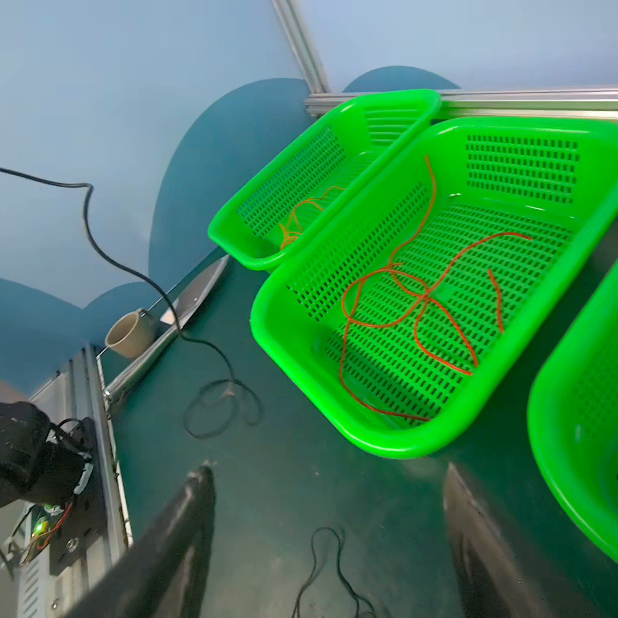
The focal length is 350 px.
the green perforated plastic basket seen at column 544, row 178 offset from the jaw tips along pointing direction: 14.1 in.
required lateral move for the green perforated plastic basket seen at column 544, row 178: Right.
